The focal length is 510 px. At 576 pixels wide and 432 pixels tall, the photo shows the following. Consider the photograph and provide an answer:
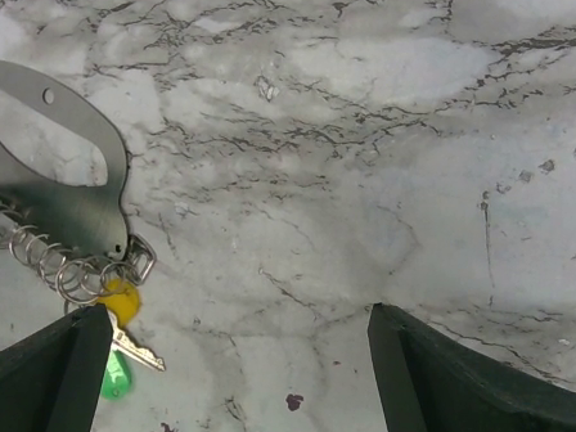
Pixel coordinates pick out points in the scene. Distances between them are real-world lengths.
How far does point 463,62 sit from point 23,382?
0.570 feet

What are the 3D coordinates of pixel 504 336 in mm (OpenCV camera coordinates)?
(83, 46, 195)

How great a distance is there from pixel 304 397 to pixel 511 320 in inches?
3.76

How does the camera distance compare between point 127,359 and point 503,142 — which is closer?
point 503,142

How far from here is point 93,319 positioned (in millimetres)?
133

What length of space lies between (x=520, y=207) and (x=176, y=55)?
157mm

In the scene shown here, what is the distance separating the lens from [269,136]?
0.220m

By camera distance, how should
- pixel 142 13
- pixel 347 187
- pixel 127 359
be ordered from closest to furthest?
pixel 347 187, pixel 142 13, pixel 127 359

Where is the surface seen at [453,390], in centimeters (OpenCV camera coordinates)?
(2.9, 3.0, 8.7)

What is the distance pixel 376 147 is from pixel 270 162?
46mm

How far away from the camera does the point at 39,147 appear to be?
0.267 metres

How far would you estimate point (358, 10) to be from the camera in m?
0.201

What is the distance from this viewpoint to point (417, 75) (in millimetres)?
196

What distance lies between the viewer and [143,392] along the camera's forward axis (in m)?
0.263

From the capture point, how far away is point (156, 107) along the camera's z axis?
0.238 metres

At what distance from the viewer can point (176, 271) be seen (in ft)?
0.804

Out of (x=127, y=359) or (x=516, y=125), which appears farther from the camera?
(x=127, y=359)

